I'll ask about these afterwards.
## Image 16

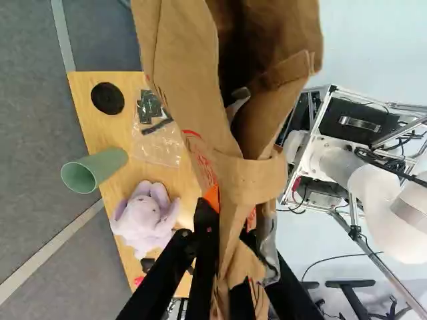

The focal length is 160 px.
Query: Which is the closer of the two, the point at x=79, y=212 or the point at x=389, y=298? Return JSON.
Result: {"answer": "point at x=79, y=212"}
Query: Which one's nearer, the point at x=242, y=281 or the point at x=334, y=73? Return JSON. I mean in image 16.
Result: {"answer": "point at x=242, y=281"}
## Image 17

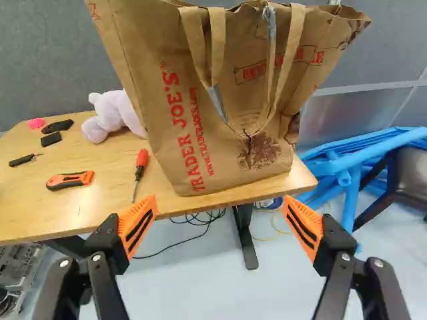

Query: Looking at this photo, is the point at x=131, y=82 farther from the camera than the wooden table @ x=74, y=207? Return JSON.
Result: {"answer": false}
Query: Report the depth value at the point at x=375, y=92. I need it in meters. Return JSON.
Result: {"answer_m": 1.04}
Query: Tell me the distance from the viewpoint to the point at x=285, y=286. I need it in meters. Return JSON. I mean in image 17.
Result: {"answer_m": 0.82}
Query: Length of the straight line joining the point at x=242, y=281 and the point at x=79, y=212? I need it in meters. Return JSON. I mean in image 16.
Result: {"answer_m": 0.70}
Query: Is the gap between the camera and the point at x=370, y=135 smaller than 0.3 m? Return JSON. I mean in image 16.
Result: {"answer": false}
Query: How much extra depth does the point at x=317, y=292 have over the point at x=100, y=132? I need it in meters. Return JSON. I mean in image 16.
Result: {"answer_m": 1.37}
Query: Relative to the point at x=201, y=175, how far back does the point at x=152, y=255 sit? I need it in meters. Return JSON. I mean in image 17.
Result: {"answer_m": 0.60}
